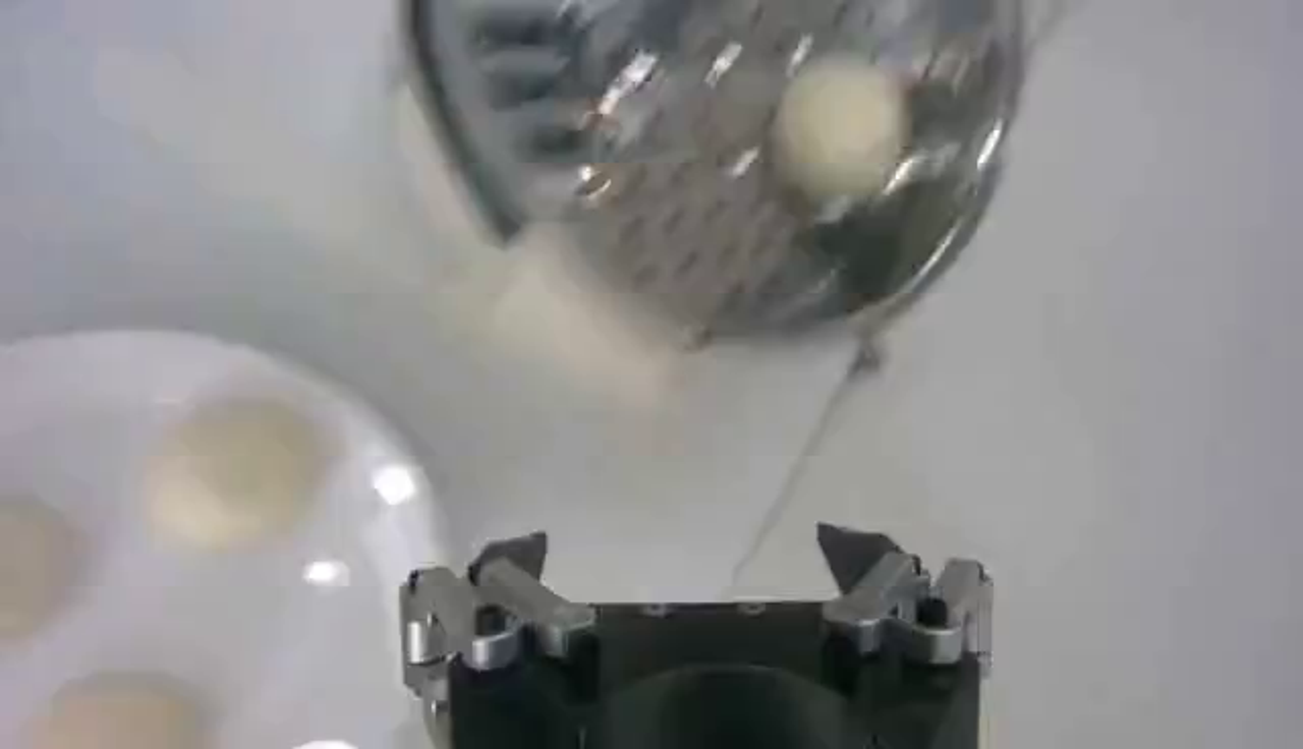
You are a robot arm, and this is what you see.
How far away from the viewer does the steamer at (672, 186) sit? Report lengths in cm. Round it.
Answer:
I'd estimate 33 centimetres.
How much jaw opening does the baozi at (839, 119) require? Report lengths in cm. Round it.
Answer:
I'd estimate 6 centimetres.
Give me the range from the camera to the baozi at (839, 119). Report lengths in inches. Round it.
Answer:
Somewhere near 13 inches.
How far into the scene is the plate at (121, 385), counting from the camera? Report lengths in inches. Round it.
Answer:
Its depth is about 13 inches.
